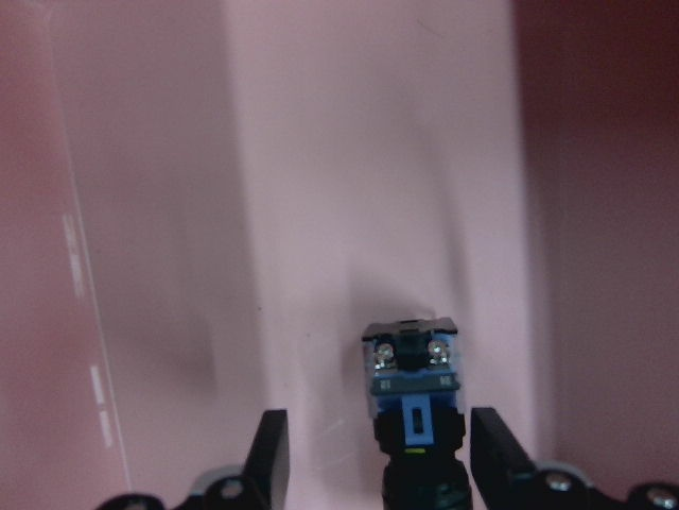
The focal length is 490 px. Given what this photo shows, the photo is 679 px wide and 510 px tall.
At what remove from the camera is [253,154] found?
0.569 feet

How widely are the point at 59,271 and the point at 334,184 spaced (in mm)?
99

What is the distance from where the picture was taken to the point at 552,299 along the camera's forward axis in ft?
0.598

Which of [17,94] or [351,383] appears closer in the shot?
[17,94]

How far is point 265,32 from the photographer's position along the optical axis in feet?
0.551

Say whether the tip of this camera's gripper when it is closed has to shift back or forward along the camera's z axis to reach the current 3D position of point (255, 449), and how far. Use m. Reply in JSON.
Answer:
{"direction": "back", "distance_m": 0.032}

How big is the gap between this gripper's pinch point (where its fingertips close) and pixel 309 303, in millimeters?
51

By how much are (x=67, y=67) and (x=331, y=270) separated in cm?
11.5

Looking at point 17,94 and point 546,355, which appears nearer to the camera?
point 17,94

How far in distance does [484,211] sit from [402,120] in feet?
0.144

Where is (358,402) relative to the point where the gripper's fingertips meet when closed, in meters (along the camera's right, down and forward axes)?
(-0.006, -0.003, 0.026)

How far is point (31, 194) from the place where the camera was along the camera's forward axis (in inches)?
6.13

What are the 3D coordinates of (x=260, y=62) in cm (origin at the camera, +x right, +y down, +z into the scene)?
(-2.8, -6.7, 16.9)

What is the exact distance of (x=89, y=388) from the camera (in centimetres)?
17.9

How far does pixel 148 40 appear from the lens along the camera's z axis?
16.7cm

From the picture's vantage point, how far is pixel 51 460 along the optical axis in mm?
154

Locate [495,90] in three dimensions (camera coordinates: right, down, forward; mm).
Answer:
(54, -58, 172)

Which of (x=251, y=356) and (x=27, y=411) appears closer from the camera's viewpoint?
(x=27, y=411)

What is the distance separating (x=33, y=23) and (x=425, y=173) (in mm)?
142

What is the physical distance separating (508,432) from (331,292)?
0.249 feet

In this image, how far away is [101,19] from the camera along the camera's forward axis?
6.54 inches

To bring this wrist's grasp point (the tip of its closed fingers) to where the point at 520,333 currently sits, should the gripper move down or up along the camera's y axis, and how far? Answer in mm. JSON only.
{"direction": "up", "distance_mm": 29}

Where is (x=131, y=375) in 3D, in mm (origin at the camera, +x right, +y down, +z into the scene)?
(-78, 44, 184)

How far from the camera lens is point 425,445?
150mm

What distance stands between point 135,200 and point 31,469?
0.090 meters
